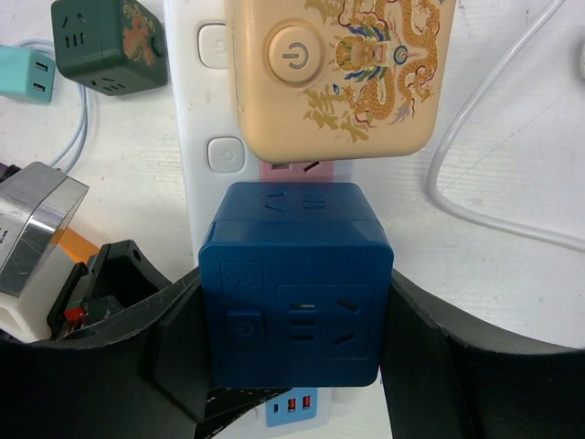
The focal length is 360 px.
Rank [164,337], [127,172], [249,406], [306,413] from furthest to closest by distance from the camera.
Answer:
1. [127,172]
2. [306,413]
3. [249,406]
4. [164,337]

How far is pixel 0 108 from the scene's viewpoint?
33.8cm

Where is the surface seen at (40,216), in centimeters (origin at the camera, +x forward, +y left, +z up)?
(12.8, 9.3, 0.3)

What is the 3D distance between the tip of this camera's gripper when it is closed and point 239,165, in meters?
0.051

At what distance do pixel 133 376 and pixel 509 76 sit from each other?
10.72 inches

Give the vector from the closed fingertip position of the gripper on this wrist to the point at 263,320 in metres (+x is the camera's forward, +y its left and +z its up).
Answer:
(-0.037, 0.010, -0.012)

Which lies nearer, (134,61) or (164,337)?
(164,337)

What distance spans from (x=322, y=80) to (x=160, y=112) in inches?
9.54

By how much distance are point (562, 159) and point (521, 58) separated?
0.072 metres

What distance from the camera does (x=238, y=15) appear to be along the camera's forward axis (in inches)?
3.64

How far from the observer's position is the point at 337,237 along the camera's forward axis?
10.7 centimetres

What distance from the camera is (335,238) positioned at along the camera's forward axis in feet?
0.352

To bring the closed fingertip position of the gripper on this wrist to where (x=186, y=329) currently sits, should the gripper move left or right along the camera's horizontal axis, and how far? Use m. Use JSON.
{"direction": "left", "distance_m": 0.030}

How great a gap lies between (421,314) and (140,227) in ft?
0.900

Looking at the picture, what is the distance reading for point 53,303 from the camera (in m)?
0.159

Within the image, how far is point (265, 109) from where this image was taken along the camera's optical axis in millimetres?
100

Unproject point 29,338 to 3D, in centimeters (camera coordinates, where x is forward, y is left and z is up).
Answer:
(14.4, 10.9, -4.6)

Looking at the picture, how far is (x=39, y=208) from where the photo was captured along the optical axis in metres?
0.128

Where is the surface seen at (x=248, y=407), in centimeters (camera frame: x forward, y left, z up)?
(20.5, 3.0, -10.4)

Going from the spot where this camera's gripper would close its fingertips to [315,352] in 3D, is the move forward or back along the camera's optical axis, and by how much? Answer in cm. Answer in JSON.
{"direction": "back", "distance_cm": 3.3}

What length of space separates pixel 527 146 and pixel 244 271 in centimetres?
22.1

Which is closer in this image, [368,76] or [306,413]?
[368,76]

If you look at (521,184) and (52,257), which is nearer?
(52,257)

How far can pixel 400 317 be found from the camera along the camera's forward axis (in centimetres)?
10.2

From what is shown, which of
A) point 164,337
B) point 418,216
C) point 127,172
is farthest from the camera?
point 127,172

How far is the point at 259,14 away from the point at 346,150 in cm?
4.2

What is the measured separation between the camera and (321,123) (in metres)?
0.100
